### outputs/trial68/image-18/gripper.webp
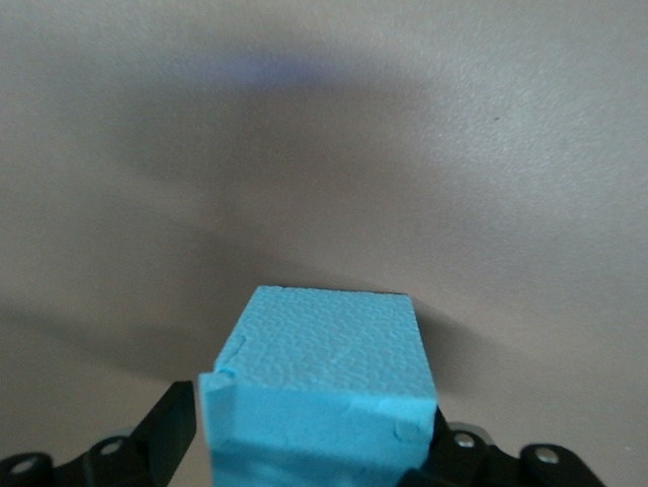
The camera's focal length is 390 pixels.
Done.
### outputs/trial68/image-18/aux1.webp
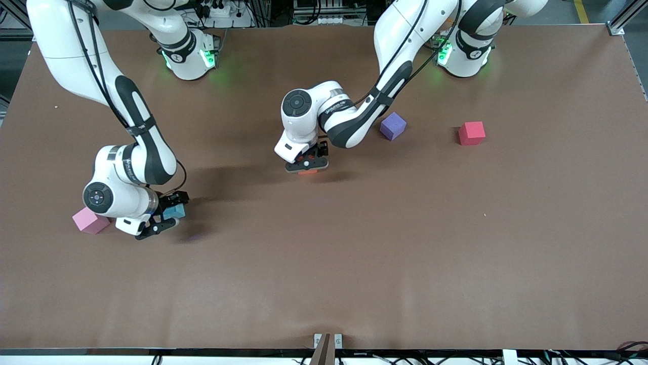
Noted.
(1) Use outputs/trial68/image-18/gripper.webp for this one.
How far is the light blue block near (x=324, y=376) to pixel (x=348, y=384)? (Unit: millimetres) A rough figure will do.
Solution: 7 mm
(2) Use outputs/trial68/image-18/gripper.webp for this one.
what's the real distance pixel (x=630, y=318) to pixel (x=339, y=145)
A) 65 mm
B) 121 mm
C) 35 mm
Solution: B) 121 mm
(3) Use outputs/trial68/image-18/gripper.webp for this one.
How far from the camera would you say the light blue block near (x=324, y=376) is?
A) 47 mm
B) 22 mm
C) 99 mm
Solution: C) 99 mm
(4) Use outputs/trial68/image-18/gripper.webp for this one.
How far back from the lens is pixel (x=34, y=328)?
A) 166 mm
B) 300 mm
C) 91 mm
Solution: A) 166 mm
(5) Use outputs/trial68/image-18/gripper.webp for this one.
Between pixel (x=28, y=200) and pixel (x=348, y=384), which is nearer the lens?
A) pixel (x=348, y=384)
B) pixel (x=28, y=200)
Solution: A) pixel (x=348, y=384)
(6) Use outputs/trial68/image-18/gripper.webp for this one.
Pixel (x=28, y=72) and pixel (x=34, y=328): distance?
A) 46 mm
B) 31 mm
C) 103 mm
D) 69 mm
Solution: C) 103 mm
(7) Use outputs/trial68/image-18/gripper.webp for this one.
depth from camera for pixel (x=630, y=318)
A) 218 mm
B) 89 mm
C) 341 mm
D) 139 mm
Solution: D) 139 mm
